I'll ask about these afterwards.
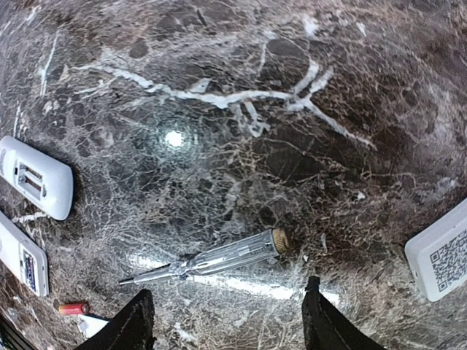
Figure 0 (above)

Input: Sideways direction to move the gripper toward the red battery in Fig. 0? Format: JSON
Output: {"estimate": "left"}
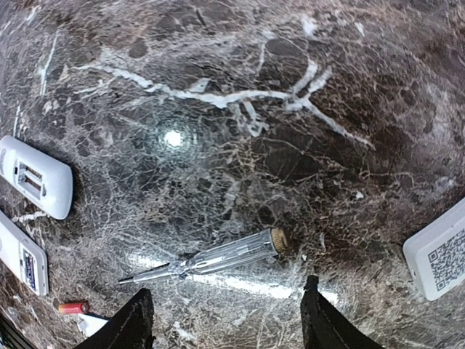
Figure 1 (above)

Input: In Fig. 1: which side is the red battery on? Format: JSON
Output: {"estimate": "left"}
